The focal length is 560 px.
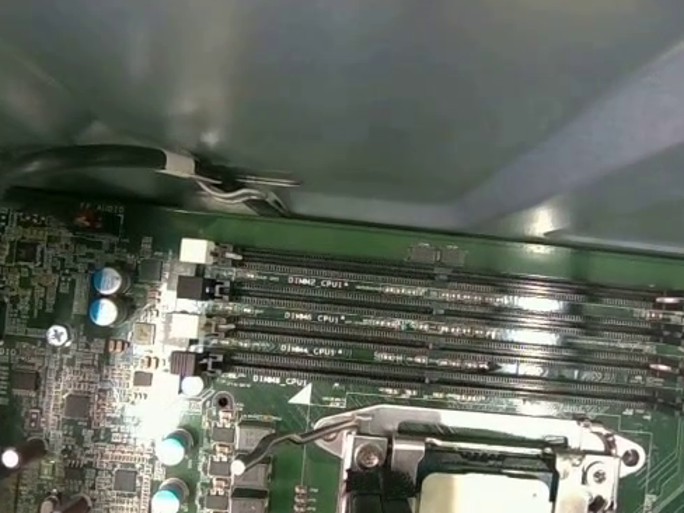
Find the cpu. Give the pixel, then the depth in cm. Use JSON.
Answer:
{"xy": [481, 503], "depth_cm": 16.0}

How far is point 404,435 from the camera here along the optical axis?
0.538 ft

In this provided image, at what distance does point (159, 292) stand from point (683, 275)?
163 millimetres

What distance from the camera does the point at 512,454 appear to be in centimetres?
16.3

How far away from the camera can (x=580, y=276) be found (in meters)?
0.171

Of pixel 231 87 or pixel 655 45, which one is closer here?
pixel 655 45

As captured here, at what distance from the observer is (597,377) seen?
0.169m

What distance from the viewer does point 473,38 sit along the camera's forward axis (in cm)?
6.0

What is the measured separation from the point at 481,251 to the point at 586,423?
6.3 cm

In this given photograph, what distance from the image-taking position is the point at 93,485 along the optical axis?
164 mm

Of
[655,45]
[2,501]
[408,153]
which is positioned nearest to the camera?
[655,45]

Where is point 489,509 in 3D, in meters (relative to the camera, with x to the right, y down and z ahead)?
(0.044, 0.075, 0.160)

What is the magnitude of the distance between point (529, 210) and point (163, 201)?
0.104m

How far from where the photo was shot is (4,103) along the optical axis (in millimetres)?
92

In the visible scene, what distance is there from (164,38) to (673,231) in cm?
13.1

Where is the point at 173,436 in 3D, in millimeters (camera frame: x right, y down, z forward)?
(-49, 52, 158)

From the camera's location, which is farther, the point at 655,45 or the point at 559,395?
the point at 559,395

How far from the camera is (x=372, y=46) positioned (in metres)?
0.065
